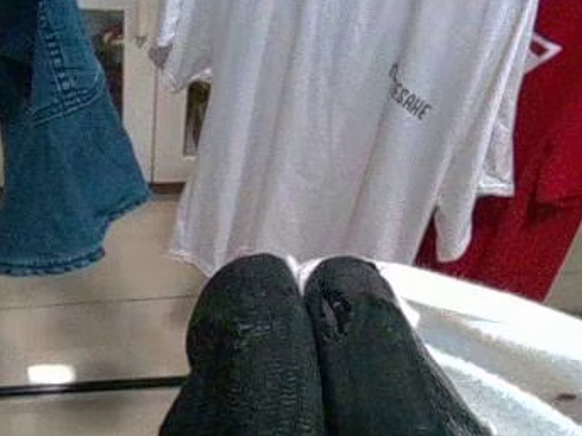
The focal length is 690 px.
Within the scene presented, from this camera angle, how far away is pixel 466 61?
62.6 centimetres

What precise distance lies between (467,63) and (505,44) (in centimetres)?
3.5

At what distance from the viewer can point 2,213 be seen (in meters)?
0.531

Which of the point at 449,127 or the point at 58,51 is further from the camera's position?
the point at 449,127

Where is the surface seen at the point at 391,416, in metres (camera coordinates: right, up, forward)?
(0.009, -0.019, 0.064)

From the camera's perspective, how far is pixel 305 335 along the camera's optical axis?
0.074 meters

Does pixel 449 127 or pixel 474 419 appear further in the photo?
pixel 449 127

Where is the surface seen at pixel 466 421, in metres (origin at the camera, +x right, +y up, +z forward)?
(0.017, -0.020, 0.066)

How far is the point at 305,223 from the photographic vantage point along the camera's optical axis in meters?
0.773

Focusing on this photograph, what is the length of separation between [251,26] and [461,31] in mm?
207

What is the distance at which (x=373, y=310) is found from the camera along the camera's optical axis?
0.260 ft

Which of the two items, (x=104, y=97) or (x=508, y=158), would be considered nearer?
(x=104, y=97)

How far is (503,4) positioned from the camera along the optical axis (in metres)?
0.592

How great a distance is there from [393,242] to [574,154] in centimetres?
19.5

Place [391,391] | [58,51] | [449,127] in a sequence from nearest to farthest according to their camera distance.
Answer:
[391,391]
[58,51]
[449,127]

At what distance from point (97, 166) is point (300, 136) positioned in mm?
260

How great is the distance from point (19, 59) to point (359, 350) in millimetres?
527

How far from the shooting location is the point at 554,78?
2.206 ft

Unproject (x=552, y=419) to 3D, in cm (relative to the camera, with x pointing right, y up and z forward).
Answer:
(3.6, -2.8, 9.4)

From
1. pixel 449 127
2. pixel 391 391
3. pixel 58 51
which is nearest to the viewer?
pixel 391 391

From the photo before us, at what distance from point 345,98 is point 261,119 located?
0.096 metres

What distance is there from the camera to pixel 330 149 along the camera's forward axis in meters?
0.723

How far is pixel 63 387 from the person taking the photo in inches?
39.91
